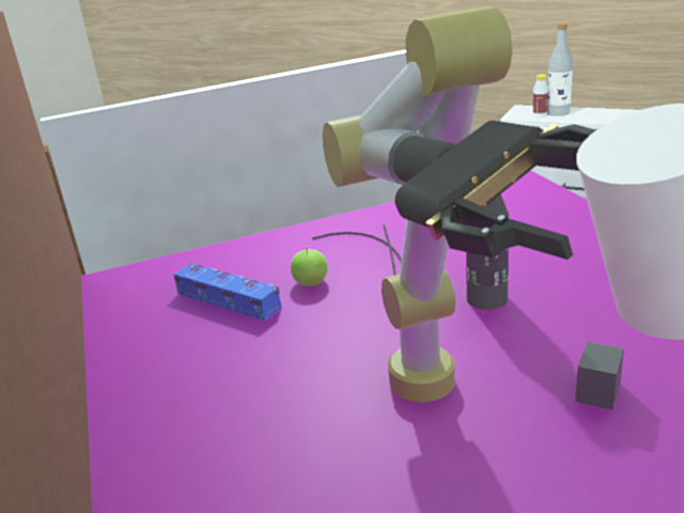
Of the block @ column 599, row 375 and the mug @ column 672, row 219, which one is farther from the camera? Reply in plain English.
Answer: Given the mug @ column 672, row 219 and the block @ column 599, row 375, the farther one from the lens is the block.
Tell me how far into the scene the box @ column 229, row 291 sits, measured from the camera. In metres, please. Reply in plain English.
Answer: Along the camera's viewing axis, the box @ column 229, row 291 is 1.078 m out.
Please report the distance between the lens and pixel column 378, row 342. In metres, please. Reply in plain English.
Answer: Pixel column 378, row 342 is at a depth of 0.987 m.
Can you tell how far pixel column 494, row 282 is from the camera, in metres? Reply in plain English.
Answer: From where the picture was taken, pixel column 494, row 282 is about 1.015 m away.
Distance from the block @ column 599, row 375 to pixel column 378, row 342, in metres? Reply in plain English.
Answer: The Euclidean distance from pixel column 378, row 342 to the block @ column 599, row 375 measures 0.296 m.
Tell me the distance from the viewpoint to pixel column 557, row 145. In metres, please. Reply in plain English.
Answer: From where the picture was taken, pixel column 557, row 145 is about 0.519 m away.
